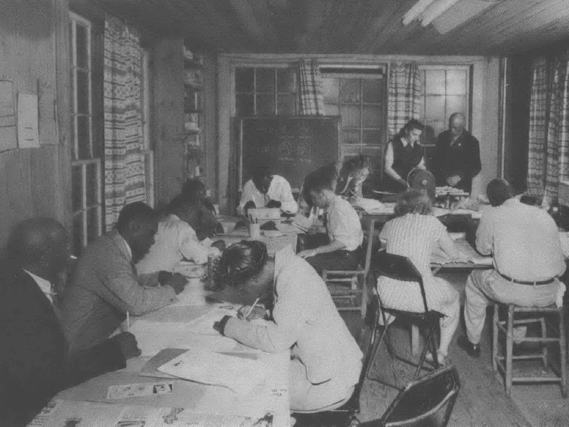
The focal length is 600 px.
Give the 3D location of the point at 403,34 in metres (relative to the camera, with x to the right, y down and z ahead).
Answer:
(1.34, -2.01, 6.80)

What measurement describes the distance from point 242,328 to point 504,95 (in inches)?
284

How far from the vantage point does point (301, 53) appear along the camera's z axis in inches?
335

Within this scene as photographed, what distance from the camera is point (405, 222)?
426 centimetres

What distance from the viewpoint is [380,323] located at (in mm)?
4814

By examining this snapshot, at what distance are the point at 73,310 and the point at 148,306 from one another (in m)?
0.36

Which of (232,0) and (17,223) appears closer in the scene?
(17,223)

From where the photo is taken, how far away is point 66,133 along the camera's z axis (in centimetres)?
376

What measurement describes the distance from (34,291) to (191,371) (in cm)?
64

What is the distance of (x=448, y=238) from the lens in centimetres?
424

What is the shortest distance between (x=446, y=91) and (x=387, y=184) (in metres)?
1.85

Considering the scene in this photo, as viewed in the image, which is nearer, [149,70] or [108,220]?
[108,220]

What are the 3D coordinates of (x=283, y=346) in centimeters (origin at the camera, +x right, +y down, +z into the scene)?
(0, 54, 247)

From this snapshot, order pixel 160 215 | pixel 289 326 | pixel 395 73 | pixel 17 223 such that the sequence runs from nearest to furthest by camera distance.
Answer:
pixel 289 326, pixel 17 223, pixel 160 215, pixel 395 73

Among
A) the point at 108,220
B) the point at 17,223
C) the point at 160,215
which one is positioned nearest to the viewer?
the point at 17,223

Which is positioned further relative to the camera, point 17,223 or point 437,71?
point 437,71

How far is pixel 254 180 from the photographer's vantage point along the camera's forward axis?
6.54 metres

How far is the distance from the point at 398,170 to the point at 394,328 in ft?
10.2

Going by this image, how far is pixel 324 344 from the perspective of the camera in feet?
8.39

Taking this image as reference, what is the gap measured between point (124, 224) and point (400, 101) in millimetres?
6147

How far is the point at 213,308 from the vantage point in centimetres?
304

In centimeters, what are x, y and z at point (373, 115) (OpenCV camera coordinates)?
(129, -142, 879)

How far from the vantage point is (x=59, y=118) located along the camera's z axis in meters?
3.65
